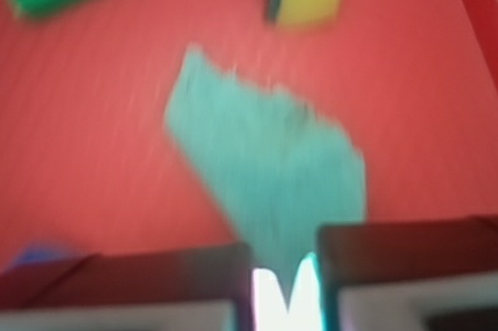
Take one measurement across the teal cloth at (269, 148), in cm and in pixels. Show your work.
Actual span ≈ 5.5 cm
Endpoints: (210, 192), (316, 114)
Apparent span = √((316 − 210)² + (192 − 114)²) = 132 px
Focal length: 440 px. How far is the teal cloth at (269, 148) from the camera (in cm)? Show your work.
Depth = focal length × actual span / apparent span = 440 × 5.5 / 132 = 18.3 cm
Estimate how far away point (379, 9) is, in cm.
19.5
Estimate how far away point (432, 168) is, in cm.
19.5
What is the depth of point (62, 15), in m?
0.179
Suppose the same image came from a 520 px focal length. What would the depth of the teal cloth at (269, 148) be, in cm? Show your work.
Depth = focal length × actual span / apparent span = 520 × 5.5 / 132 = 21.7 cm
